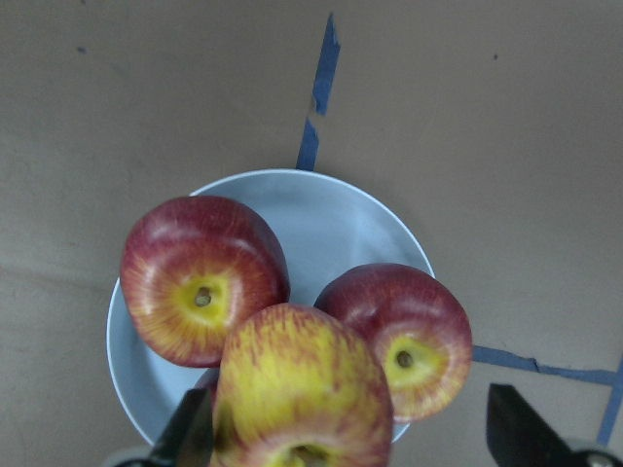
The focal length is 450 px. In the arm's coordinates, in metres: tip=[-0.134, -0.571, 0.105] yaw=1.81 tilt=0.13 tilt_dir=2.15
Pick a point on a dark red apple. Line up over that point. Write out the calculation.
Dark red apple: pixel (414, 323)
Where the gripper would land: (347, 397)
Gap right in the image ≈ 0.038 m
Gap up in the image ≈ 0.015 m
Image right, in the arm's axes = (cos(yaw), sin(yaw)) = (cos(1.81), sin(1.81)) = (-0.237, 0.972)
Image up, in the arm's axes = (-sin(yaw), cos(yaw)) = (-0.972, -0.237)
Move = gap right · image right + gap up · image up = 0.038 · (-0.237, 0.972) + 0.015 · (-0.972, -0.237) = (-0.024, 0.033) m
New position = tip + move = (-0.134, -0.571) + (-0.024, 0.033) = (-0.158, -0.538) m
Length of the move = √((-0.024)² + 0.033²) = 0.041 m
Already lined up (within 0.02 m)? 0.041 ≥ 0.02, so no
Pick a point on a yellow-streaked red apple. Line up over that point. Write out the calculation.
Yellow-streaked red apple: pixel (304, 401)
Where the gripper would land: (347, 397)
Gap right in the image ≈ -0.018 m
Gap up in the image ≈ 0.008 m
Image right, in the arm's axes = (cos(yaw), sin(yaw)) = (cos(1.81), sin(1.81)) = (-0.237, 0.972)
Image up, in the arm's axes = (-sin(yaw), cos(yaw)) = (-0.972, -0.237)
Move = gap right · image right + gap up · image up = -0.018 · (-0.237, 0.972) + 0.008 · (-0.972, -0.237) = (-0.004, -0.019) m
New position = tip + move = (-0.134, -0.571) + (-0.004, -0.019) = (-0.138, -0.590) m
Length of the move = √((-0.004)² + (-0.019)²) = 0.019 m
Already lined up (within 0.02 m)? 0.019 < 0.02, so yes
